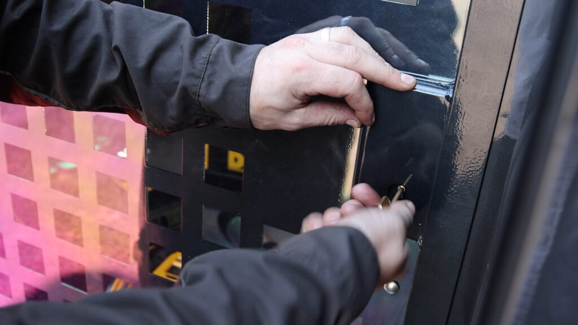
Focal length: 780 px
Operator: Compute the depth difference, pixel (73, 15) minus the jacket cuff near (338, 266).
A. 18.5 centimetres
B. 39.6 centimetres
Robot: A
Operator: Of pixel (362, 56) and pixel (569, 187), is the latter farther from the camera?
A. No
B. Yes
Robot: A
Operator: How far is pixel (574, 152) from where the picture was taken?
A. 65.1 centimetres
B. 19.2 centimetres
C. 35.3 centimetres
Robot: A
